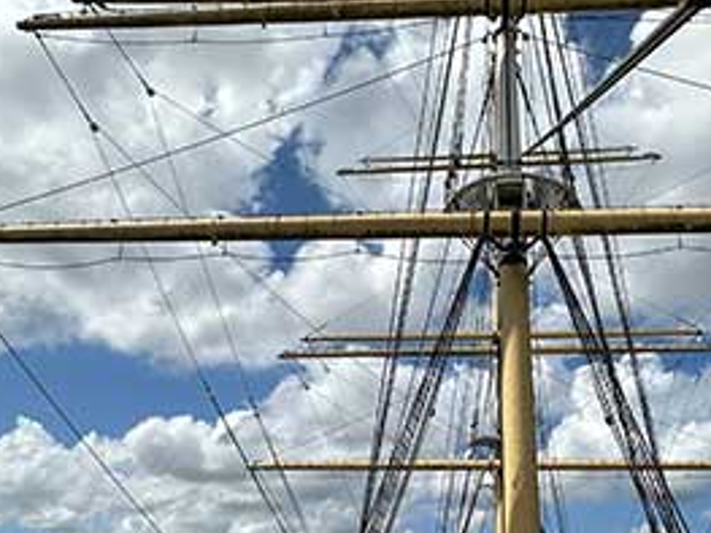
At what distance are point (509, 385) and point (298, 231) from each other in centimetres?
443

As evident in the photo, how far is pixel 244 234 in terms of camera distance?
14696 mm

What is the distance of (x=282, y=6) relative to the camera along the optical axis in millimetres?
16799

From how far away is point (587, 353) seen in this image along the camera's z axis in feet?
49.2

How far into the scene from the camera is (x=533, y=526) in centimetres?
1204

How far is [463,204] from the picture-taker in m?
15.3

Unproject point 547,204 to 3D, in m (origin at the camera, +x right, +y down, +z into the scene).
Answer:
(3.51, -1.09, 15.07)

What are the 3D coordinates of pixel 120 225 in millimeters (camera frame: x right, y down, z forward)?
(-3868, -599, 14817)

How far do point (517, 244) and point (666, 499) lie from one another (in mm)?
4977

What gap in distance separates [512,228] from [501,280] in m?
1.10

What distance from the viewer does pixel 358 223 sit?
14.5 metres

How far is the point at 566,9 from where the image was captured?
17.2m

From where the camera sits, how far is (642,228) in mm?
14115

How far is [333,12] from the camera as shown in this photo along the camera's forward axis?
1681 cm

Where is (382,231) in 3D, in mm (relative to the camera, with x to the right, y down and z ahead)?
(526, -554, 14594)
